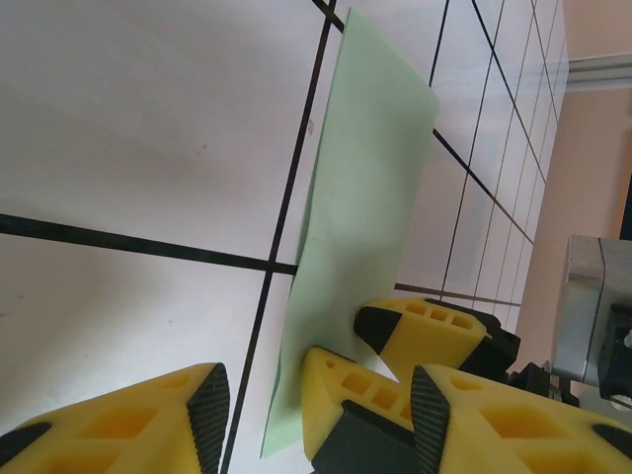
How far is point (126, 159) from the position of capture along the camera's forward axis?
9.9 cm

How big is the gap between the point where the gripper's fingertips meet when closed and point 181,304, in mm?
50

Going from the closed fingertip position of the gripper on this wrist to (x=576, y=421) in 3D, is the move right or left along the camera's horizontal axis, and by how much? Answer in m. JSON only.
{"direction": "right", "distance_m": 0.042}

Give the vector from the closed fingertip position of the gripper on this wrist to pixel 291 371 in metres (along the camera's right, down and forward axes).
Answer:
(-0.011, 0.023, 0.074)

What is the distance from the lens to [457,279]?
33.3cm

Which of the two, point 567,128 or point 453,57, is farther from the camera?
point 567,128

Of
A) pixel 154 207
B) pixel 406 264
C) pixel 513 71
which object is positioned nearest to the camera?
pixel 154 207

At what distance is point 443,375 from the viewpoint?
0.268 feet

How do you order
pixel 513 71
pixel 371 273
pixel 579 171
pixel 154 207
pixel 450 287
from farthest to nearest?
pixel 579 171 → pixel 513 71 → pixel 450 287 → pixel 371 273 → pixel 154 207

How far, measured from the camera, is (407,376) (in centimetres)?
20.3

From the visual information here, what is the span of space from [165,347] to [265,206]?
5.7 centimetres

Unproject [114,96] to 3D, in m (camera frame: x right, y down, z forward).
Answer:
(-0.048, -0.035, 0.094)

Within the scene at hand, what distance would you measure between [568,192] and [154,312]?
0.735 meters

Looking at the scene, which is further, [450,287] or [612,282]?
[450,287]

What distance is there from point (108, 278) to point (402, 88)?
0.560 ft

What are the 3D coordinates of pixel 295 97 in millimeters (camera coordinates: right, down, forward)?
(-7, -52, 143)

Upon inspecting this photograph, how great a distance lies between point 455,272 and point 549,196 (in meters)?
0.463

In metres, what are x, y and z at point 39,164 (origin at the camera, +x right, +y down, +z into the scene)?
(-0.060, -0.016, 0.084)

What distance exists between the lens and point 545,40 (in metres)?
0.466

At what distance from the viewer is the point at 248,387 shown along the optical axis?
148mm

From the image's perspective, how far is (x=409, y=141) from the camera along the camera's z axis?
22.1cm

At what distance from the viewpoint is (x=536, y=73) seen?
456 mm

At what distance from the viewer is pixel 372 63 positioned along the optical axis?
180mm

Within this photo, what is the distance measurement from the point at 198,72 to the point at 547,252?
0.702 metres

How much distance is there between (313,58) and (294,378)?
0.131 m

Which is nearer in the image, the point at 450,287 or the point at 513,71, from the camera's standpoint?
the point at 450,287

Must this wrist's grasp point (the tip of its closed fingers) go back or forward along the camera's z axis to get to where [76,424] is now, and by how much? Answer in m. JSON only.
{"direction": "back", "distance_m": 0.030}
